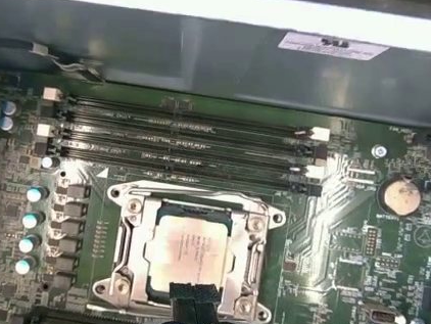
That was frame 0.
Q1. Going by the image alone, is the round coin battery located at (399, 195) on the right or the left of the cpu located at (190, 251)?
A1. right

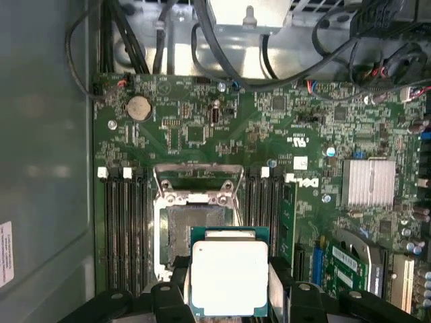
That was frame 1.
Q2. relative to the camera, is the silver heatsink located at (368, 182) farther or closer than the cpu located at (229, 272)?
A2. farther

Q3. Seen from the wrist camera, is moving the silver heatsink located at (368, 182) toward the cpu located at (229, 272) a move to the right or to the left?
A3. left

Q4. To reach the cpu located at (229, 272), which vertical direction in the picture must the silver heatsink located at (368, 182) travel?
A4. down

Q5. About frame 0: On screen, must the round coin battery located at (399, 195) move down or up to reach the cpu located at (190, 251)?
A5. down

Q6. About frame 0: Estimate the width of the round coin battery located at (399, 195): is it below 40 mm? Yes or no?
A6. yes

